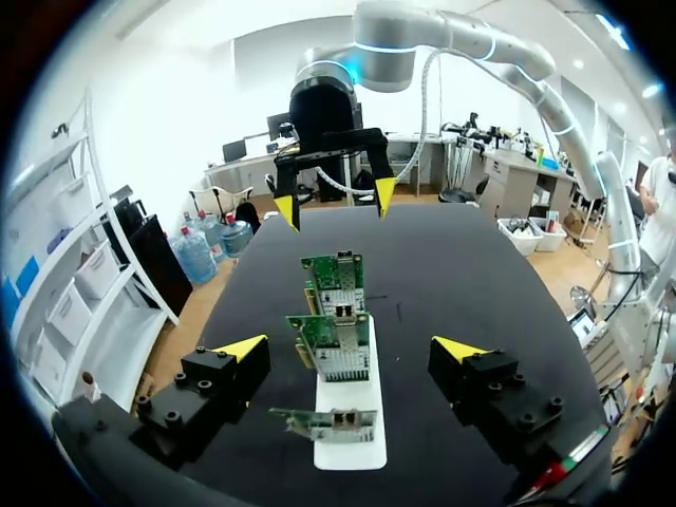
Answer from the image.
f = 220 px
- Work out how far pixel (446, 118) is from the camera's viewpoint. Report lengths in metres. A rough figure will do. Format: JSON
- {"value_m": 2.3}
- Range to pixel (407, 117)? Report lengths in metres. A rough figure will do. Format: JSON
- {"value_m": 2.3}
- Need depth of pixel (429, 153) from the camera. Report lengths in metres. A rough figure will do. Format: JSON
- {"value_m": 2.5}
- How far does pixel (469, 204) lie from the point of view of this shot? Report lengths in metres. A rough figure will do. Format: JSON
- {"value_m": 0.6}
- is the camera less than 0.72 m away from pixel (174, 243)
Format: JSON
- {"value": false}
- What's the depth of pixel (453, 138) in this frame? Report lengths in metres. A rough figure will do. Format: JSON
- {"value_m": 2.0}
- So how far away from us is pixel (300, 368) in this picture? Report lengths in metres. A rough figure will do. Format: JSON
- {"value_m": 0.3}
